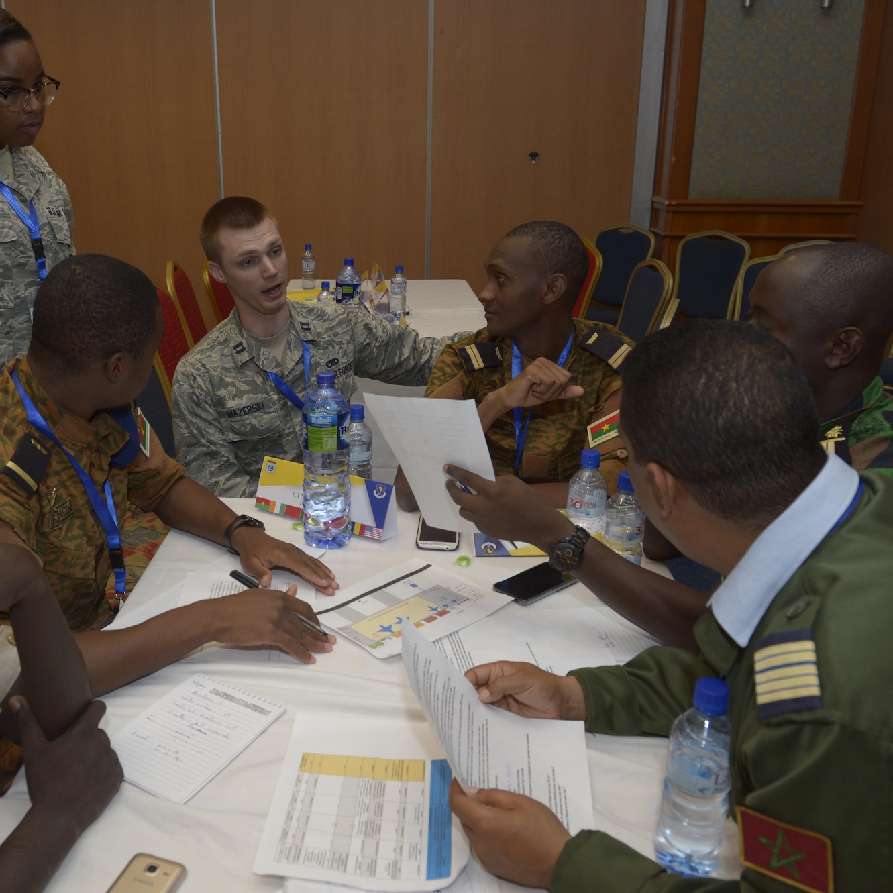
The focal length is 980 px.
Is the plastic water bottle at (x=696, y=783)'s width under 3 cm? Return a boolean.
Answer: false
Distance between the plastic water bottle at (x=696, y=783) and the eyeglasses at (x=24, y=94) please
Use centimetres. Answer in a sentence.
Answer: The vector from the plastic water bottle at (x=696, y=783) to the eyeglasses at (x=24, y=94) has a length of 153.6 cm.
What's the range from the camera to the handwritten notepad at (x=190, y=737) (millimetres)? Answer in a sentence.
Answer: The range from the camera to the handwritten notepad at (x=190, y=737) is 1003 mm.
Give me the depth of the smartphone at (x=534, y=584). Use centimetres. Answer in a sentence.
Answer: The smartphone at (x=534, y=584) lies at roughly 126.2 cm from the camera.
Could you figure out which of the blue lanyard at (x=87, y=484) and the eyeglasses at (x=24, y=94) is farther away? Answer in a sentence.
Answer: Ranking the blue lanyard at (x=87, y=484) and the eyeglasses at (x=24, y=94) by depth, the farther comes out as the eyeglasses.
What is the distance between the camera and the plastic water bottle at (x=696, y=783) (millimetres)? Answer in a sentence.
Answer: The depth of the plastic water bottle at (x=696, y=783) is 876 mm.
